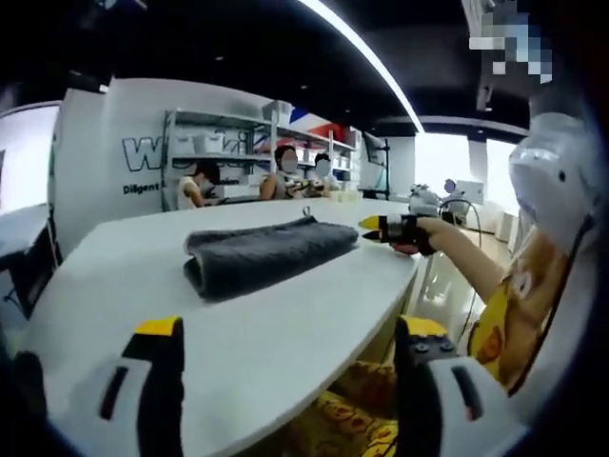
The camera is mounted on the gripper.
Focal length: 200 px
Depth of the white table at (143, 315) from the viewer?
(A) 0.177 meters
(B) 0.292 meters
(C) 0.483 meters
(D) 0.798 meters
A
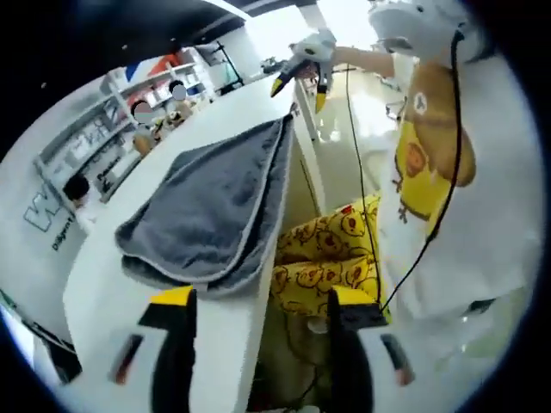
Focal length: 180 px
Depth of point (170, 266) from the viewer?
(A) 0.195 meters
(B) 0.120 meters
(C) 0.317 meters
A
